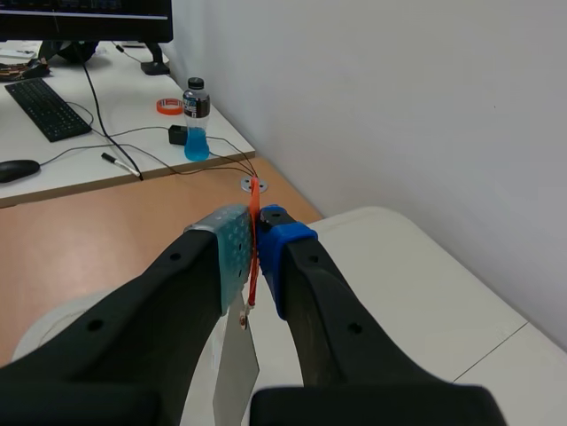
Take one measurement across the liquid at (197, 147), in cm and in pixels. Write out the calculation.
Physical span ≈ 9.2 cm
Edges: (197, 128), (197, 161)
Apparent span = 161 − 128 = 33 px
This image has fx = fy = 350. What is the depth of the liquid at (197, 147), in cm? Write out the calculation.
Depth = focal length × physical span ÷ apparent span = 350 × 9.2 ÷ 33 = 97.6 cm
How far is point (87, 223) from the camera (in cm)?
76.1
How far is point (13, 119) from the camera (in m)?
1.004
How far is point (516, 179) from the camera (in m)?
0.492
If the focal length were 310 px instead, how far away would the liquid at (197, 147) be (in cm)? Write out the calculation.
Depth = focal length × physical span ÷ apparent span = 310 × 9.2 ÷ 33 = 86.4 cm
